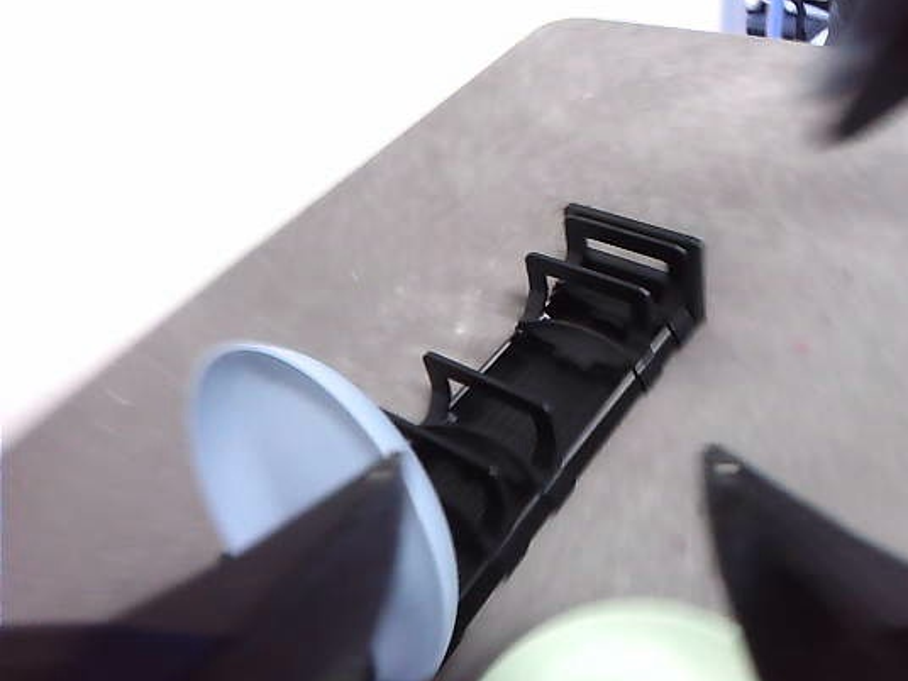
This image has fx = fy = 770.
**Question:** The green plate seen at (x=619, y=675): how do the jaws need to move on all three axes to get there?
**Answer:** 34 mm to the right, 247 mm down, 201 mm forward.

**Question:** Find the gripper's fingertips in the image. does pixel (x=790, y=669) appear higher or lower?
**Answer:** Lower.

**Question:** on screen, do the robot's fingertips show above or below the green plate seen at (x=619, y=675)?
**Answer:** Above.

